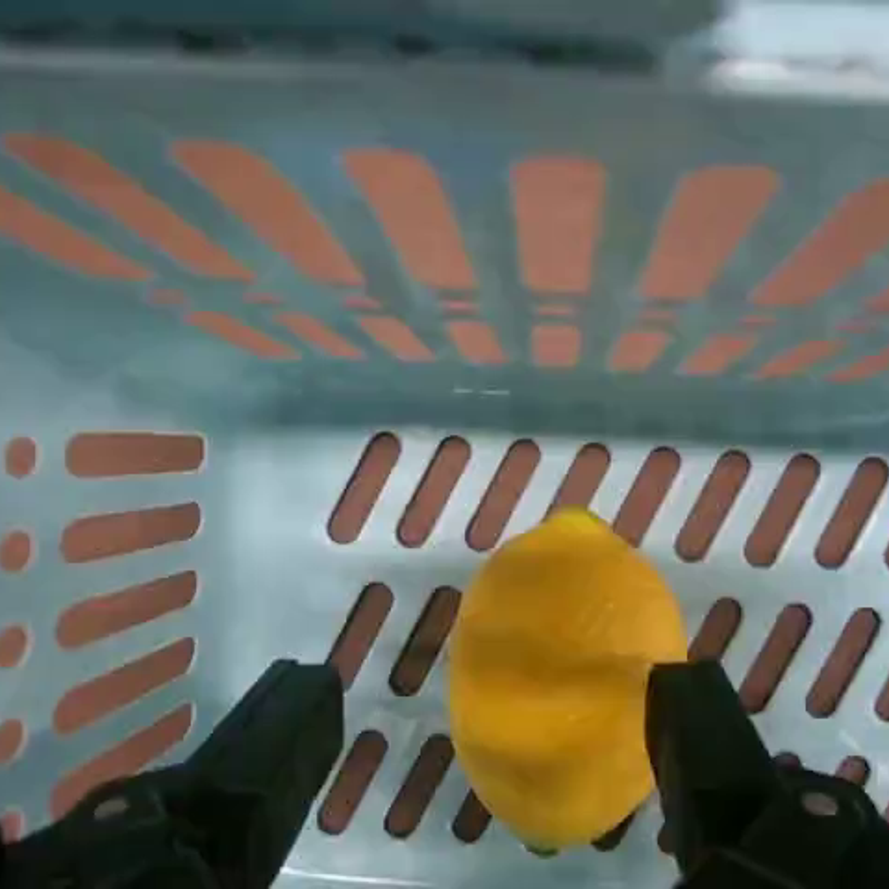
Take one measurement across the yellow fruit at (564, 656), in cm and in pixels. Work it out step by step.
Real span: about 8.2 cm
Opposite edges: (518, 837), (600, 521)
Apparent span = sqrt((600 - 518)^2 + (837 - 521)^2) = 326 px
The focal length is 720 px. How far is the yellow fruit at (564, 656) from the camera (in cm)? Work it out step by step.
Depth = focal length * real span / apparent span = 720 * 8.2 / 326 = 18.1 cm
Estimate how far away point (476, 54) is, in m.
0.06
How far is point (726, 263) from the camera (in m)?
0.11
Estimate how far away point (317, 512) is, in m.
0.22
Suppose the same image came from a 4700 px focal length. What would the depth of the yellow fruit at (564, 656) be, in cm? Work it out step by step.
Depth = focal length * real span / apparent span = 4700 * 8.2 / 326 = 118.2 cm
